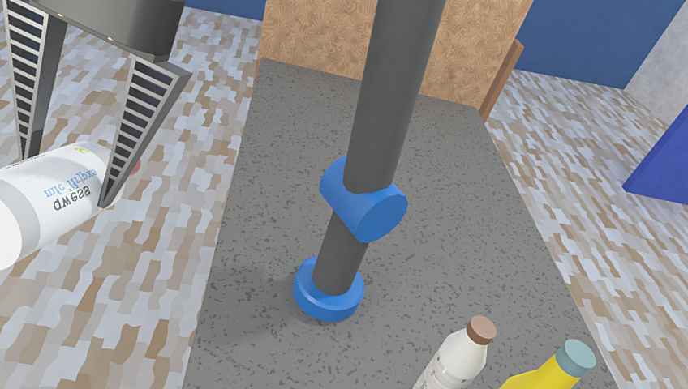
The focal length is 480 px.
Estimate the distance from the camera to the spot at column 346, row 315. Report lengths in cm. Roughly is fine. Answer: Around 68 centimetres
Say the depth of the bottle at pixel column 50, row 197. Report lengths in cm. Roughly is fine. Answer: Around 31 centimetres
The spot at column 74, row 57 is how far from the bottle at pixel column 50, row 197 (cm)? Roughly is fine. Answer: Around 257 centimetres
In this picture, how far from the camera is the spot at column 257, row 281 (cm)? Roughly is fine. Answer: Around 70 centimetres
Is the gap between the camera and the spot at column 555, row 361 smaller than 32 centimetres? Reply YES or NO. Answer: NO
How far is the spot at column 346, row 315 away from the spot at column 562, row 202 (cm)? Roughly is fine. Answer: Around 231 centimetres
